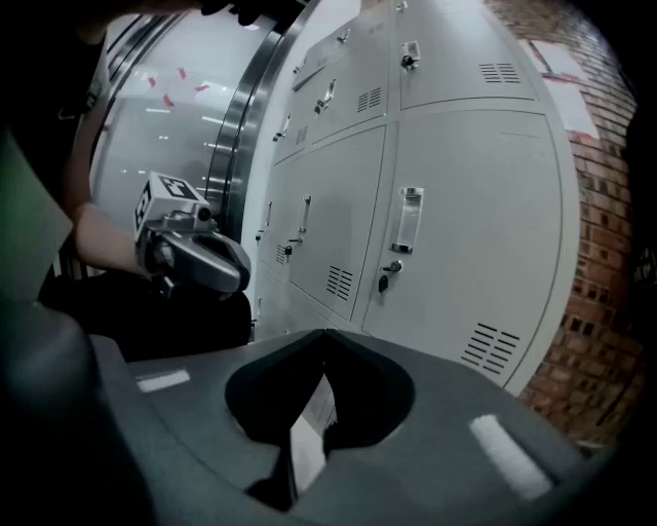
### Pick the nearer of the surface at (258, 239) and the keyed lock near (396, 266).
keyed lock near (396, 266)

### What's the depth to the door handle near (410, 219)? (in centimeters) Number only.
23.4

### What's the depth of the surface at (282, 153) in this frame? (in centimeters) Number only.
57.9

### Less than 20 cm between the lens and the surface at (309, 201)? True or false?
False.

